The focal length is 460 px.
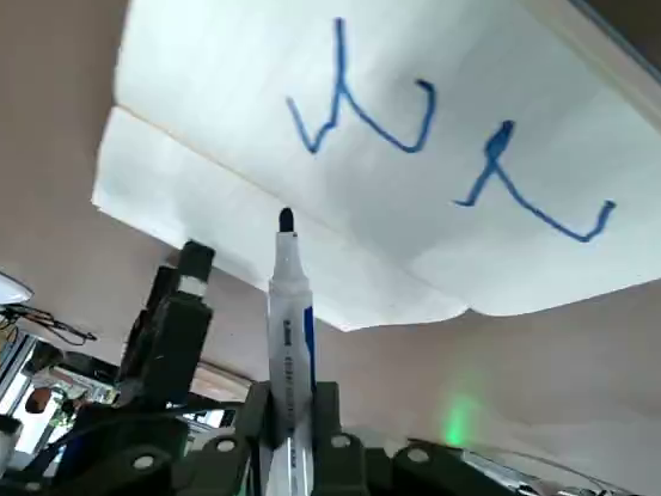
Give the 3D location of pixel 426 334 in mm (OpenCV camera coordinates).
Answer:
(71, 64, 347)

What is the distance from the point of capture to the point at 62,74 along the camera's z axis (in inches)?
7.77

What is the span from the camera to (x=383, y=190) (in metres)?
0.19

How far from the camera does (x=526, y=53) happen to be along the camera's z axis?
4.74 inches

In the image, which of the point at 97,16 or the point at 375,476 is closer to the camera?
the point at 375,476

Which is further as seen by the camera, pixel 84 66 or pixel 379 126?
pixel 84 66

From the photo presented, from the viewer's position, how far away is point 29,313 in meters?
0.91

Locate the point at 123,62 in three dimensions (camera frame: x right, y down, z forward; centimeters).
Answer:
(-7.6, -6.8, 16.7)

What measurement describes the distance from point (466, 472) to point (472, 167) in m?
0.10

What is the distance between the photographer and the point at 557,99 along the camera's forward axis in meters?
0.13

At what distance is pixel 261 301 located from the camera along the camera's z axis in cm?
40.0

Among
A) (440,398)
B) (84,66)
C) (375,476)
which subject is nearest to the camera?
(375,476)

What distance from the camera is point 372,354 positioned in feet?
1.44

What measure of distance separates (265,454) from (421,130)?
11.1cm

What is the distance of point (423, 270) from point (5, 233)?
17.43 inches

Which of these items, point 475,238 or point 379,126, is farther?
point 475,238

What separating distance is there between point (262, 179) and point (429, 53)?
0.10 metres

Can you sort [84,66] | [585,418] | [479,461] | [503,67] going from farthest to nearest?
[479,461] → [585,418] → [84,66] → [503,67]

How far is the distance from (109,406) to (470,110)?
28.0cm

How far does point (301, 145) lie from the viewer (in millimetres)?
179

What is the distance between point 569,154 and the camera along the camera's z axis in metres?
0.15

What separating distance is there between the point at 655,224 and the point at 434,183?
0.257ft

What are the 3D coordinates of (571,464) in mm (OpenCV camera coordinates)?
(318, 285, 615)
